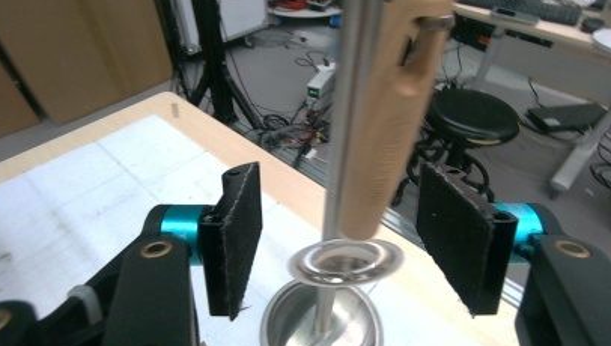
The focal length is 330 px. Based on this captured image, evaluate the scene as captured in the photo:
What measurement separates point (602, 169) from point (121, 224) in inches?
81.69

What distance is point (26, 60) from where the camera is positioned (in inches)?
59.08

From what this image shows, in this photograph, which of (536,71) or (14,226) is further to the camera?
(536,71)

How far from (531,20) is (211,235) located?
1.537 m

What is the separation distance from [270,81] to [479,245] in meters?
2.199

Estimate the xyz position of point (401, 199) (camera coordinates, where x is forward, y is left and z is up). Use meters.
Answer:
(1.412, -0.413, -0.114)

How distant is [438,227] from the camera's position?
0.304ft

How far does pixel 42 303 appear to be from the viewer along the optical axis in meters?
0.419

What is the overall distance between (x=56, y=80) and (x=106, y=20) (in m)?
0.393

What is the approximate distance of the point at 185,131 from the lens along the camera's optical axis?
71.3 cm

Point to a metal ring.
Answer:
[346, 262]

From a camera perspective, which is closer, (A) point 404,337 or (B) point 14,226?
(A) point 404,337

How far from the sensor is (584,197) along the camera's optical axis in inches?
57.90

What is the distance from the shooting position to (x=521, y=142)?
69.46 inches

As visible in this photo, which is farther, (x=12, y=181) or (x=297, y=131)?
(x=297, y=131)

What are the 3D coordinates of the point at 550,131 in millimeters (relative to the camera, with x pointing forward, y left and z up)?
(1797, -1354, 229)

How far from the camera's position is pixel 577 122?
70.34 inches

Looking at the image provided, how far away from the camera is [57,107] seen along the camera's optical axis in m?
1.691

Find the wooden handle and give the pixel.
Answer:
(390,122)
